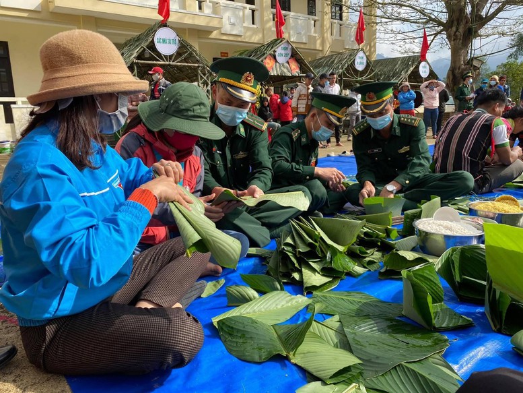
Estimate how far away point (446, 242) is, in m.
2.191
